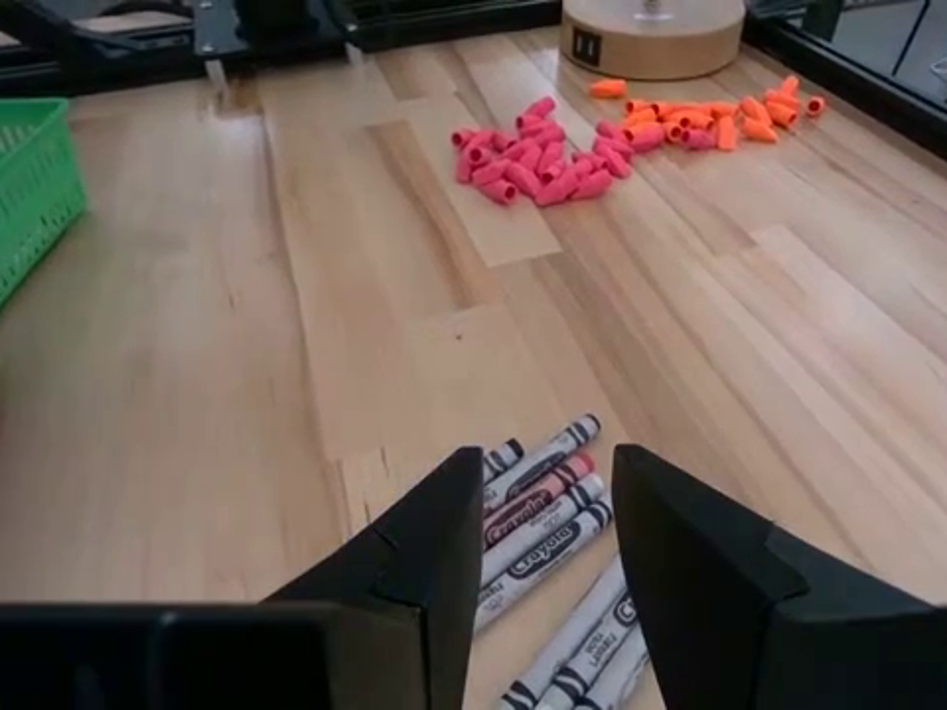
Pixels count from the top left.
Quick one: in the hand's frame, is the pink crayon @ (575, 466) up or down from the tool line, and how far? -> 62 mm down.
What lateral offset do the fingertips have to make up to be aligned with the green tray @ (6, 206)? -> 242 mm left.
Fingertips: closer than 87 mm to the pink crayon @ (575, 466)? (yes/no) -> No.
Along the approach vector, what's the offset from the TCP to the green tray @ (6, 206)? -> 211 mm.
